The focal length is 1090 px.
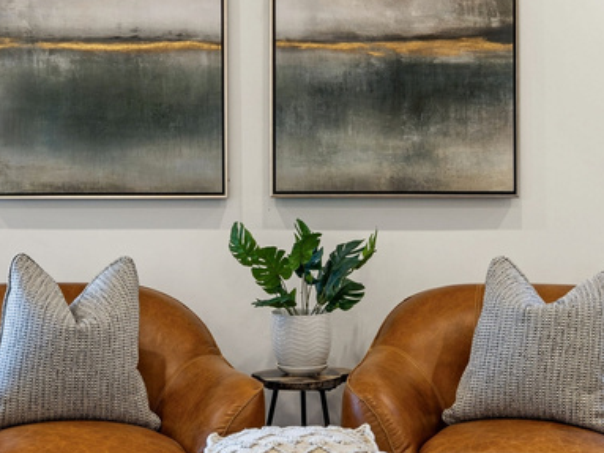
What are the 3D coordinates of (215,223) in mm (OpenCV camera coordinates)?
(-296, -12, 3691)

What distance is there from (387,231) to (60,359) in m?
1.20

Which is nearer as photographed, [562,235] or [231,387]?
[231,387]

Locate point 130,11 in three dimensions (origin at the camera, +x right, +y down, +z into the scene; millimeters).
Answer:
(-577, -719, 3610)

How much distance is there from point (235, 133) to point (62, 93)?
60cm

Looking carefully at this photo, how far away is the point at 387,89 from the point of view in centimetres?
363

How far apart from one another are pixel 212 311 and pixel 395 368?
2.49 feet

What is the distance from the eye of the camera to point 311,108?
3636 millimetres

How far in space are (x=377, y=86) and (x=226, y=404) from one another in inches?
48.4

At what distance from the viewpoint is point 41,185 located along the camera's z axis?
11.9ft

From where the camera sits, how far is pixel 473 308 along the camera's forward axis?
3454 millimetres

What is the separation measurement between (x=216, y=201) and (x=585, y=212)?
4.06 feet

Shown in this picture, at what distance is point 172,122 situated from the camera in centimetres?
363

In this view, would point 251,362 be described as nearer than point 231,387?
No

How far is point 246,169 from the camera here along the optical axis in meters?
3.68

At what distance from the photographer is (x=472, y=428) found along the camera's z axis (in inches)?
122

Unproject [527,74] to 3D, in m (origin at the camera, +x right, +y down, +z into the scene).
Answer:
(0.75, -0.51, 3.67)

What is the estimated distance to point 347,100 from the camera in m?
3.63

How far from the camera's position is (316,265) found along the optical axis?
3403mm

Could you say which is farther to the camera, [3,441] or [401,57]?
[401,57]

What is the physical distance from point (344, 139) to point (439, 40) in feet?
1.49
